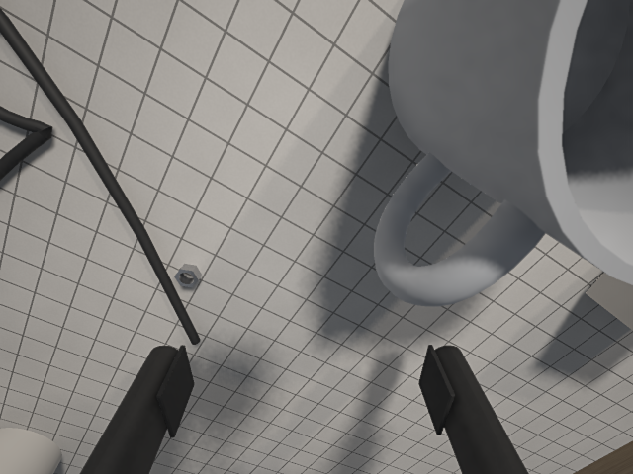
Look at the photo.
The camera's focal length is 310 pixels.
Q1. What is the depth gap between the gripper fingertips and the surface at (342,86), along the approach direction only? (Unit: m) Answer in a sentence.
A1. In the pointing direction, the distance still to close between the jaws and the surface at (342,86) is 0.033 meters.

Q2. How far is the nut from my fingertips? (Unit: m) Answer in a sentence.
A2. The gap between the jaw tips and the nut is about 0.069 meters.

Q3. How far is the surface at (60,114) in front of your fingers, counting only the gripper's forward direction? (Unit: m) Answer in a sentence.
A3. The gripper's remaining advance to be level with the surface at (60,114) is 0.029 meters.

